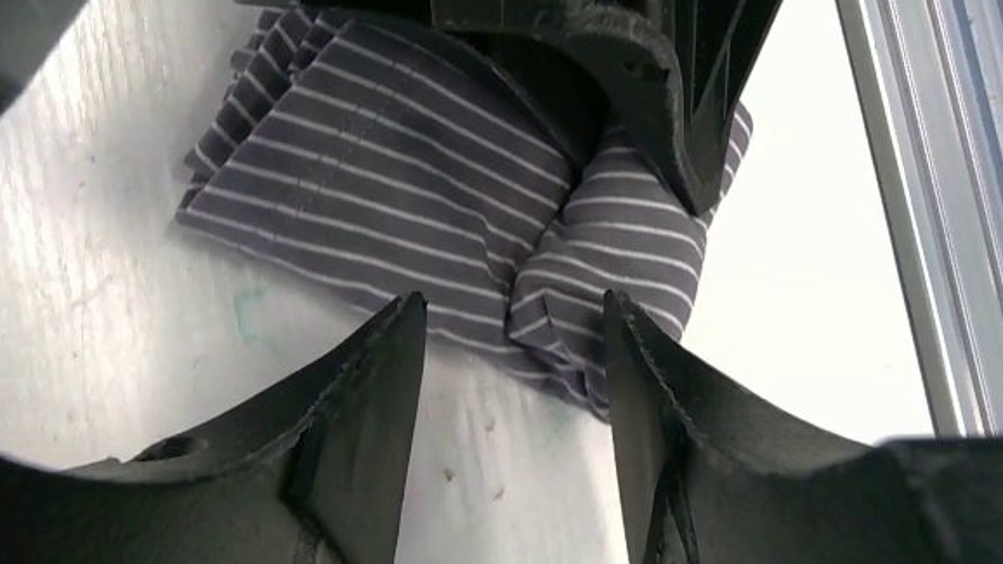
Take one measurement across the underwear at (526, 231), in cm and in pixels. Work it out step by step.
Physical span: about 12.4 cm
Edge pixels: (229, 92), (691, 308)
Span in the image = sqrt((691 - 229)^2 + (308 - 92)^2) = 510 px
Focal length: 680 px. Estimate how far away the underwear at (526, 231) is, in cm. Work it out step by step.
Depth = focal length * physical span / span in the image = 680 * 12.4 / 510 = 16.5 cm
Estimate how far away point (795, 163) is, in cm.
24.4
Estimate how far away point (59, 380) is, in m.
0.143
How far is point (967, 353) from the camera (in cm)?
26.5
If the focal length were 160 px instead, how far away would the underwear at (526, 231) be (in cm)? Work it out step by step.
Depth = focal length * physical span / span in the image = 160 * 12.4 / 510 = 3.9 cm
